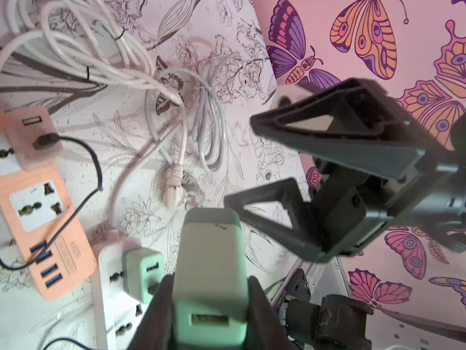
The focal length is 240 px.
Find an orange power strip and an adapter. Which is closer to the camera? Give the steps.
Orange power strip: pixel (33, 199), depth: about 21.0 cm
Adapter: pixel (211, 301), depth: about 7.4 cm
Depths: 7.4 < 21.0
Closer to the camera: adapter
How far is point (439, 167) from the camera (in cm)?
11.9
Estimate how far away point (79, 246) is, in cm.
22.8
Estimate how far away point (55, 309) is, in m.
0.231
